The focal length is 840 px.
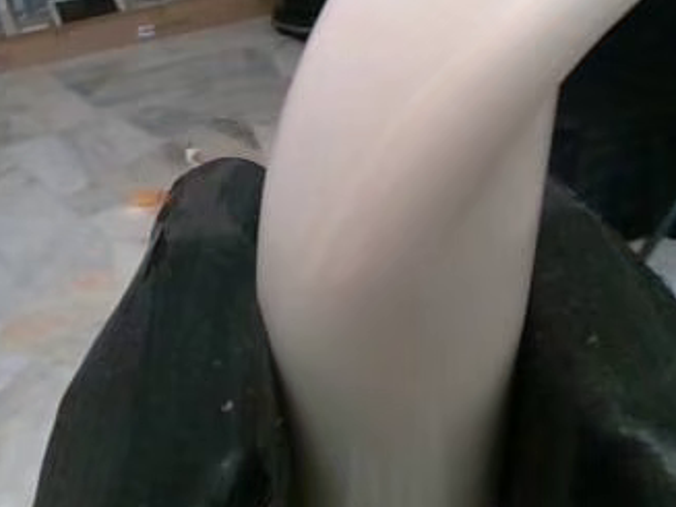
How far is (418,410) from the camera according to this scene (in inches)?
2.57

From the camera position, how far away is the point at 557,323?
67 millimetres

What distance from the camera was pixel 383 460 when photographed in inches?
2.67

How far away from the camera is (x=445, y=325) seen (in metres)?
0.061

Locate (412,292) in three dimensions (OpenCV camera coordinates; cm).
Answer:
(0.5, 0.3, 5.9)

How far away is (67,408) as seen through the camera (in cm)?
6.4

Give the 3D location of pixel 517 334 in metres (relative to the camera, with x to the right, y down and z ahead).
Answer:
(0.014, 0.006, 0.068)

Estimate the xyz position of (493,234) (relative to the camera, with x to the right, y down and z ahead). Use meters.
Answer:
(0.011, -0.001, 0.060)

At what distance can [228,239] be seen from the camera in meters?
0.072

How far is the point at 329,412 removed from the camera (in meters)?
0.065

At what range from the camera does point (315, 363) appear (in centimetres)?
6.3

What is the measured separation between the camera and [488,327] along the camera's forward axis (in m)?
0.063
